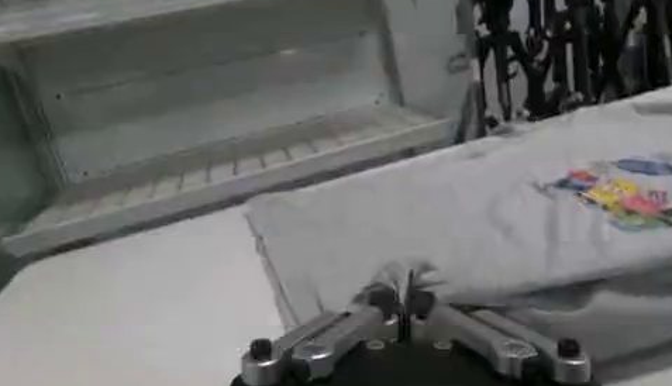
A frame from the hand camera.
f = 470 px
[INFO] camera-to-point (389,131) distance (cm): 107.7
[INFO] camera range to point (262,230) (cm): 48.3
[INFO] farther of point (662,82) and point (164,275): point (662,82)
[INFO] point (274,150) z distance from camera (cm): 112.2
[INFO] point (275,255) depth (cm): 42.6
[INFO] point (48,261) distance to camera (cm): 55.0
